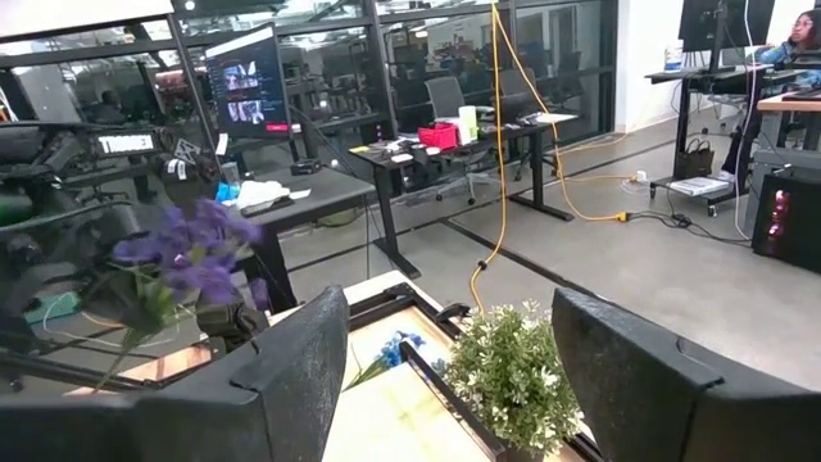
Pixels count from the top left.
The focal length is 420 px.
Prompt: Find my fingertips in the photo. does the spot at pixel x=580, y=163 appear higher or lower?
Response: higher

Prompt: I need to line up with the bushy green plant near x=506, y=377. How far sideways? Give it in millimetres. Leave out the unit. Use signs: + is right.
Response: 87

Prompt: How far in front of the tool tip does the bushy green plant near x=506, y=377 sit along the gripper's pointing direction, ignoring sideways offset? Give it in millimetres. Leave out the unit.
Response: 282

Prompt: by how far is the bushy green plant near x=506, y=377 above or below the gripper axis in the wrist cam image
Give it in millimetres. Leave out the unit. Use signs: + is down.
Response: 262

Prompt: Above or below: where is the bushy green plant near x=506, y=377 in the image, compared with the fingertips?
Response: below

